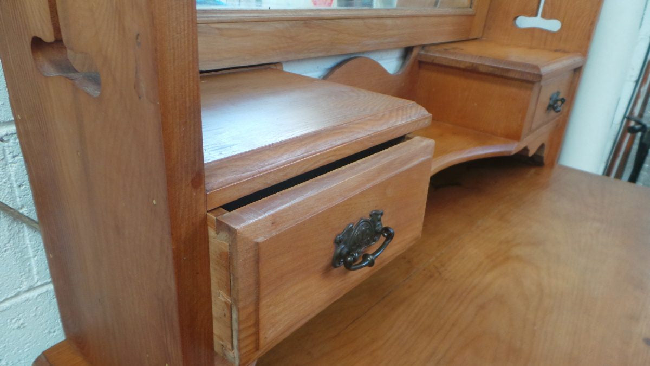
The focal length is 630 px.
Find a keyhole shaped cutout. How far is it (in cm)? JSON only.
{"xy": [67, 65], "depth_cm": 51.1}
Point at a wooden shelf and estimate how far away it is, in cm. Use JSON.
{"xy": [288, 127], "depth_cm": 54.4}
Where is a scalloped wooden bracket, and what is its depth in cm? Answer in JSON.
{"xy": [379, 75], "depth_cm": 98.5}
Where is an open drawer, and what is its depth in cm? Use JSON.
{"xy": [305, 245], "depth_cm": 50.5}
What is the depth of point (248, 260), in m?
0.46
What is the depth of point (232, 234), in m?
0.45
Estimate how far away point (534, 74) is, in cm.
93.4
